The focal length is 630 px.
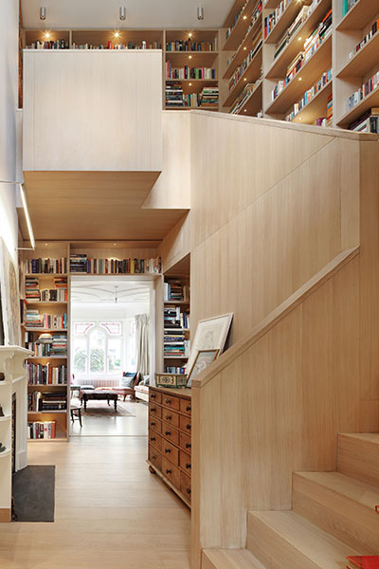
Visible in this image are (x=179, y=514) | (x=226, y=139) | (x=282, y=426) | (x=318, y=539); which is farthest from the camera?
(x=226, y=139)

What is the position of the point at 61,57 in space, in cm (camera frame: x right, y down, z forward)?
(-114, -201, 563)

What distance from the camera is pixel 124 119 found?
5672 millimetres

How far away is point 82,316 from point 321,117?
14.2 metres

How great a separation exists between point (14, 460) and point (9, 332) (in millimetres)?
1621

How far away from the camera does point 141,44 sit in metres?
9.78

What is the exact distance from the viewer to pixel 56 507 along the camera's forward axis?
4.72 metres

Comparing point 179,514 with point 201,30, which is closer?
point 179,514

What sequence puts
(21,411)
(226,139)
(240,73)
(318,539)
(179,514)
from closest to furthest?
(318,539)
(179,514)
(226,139)
(21,411)
(240,73)

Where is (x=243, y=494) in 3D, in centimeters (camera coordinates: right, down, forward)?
(27, 103, 312)

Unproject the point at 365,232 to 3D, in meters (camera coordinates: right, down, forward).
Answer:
(0.86, -0.25, 3.12)

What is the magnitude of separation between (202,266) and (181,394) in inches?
65.0

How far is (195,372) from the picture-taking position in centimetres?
566

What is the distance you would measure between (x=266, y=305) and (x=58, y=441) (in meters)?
5.09

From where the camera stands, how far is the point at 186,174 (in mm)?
6609

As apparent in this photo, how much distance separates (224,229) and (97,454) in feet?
10.9

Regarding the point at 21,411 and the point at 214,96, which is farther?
the point at 214,96

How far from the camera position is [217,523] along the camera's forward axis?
3.12 metres

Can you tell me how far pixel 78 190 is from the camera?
627 cm

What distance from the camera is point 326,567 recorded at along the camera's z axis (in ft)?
7.43

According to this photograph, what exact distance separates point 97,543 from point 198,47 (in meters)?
7.59

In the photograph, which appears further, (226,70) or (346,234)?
(226,70)

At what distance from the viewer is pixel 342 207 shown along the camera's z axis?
128 inches
